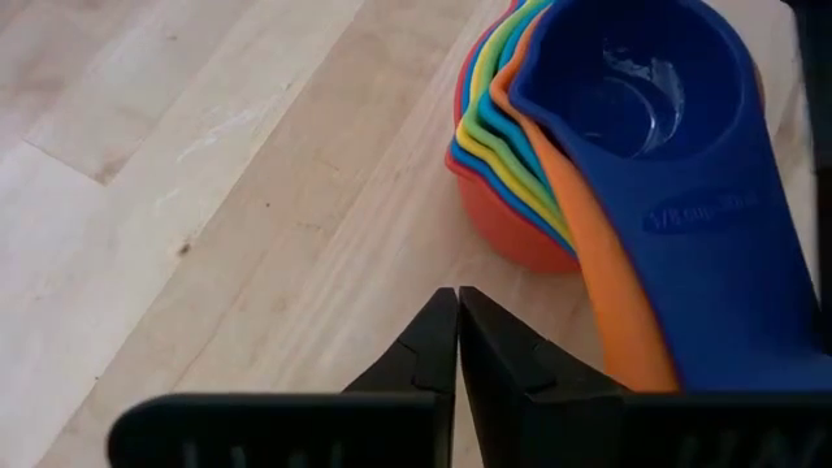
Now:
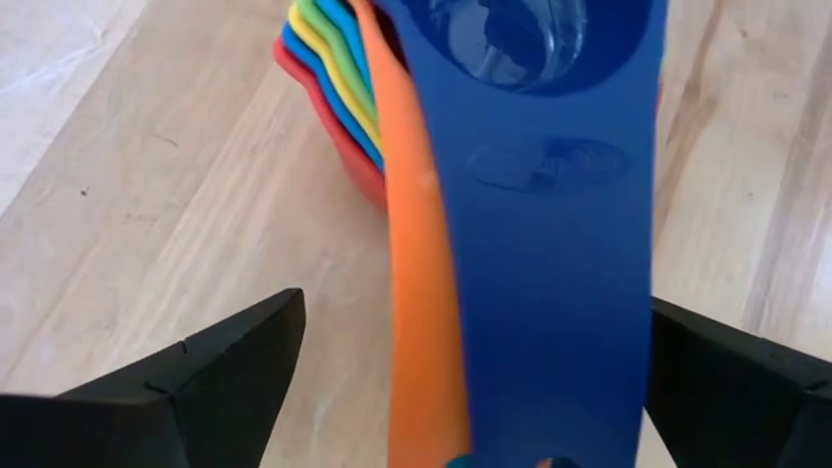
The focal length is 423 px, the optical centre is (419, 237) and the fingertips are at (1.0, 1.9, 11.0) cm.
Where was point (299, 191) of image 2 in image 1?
[432, 210]
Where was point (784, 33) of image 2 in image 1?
out of view
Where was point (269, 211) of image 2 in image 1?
[409, 224]
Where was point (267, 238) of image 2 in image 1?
[405, 247]
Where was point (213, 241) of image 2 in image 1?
[363, 246]
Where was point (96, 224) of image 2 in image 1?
[275, 229]
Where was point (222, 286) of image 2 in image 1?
[370, 285]
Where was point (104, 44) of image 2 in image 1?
[288, 93]
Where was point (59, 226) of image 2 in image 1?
[248, 229]
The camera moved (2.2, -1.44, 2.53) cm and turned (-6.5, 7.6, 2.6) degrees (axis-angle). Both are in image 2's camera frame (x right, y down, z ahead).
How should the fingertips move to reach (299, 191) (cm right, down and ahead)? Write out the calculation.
Same point in image 1: (432, 210)
Lens distortion: small
With the camera's turn undone = (432, 210) rotated by (6.5, -7.6, -2.6) degrees = (373, 162)
Parallax in x = 373 - 299 = 74 px
Pixels from centre = 373 - 419 = -46 px
Depth = (focal length * move right - pixels from centre * move ahead) / parallax = (423 * 2.2 - (-46) * 2.53) / 74 = (930.6 - (-116.38)) / 74 = 1046.98 / 74 = 14.1 cm
Right of the camera = (x - centre x) * depth / focal length = (299 - 419) * 14.1 / 423 = -4.0 cm
Down from the camera = (y - centre y) * depth / focal length = (191 - 237) * 14.1 / 423 = -1.5 cm
From the fingertips = (right, down, depth) - fingertips = (-4.0, -1.5, 14.1) - (1.0, 1.9, 11.0) = (-5.0, -3.4, 3.1) cm
Between the fingers? no
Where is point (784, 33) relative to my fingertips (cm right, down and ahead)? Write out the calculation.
Same point in image 1: out of view, so can't triangulate
Depth by eye ≈ 16.8 cm
Right of the camera ≈ 14.7 cm
Down from the camera ≈ -8.2 cm
From the fingertips = (right, down, depth) - fingertips = (14.7, -8.2, 16.8) - (1.0, 1.9, 11.0) = (13.7, -10.1, 5.8) cm
Between the fingers? no
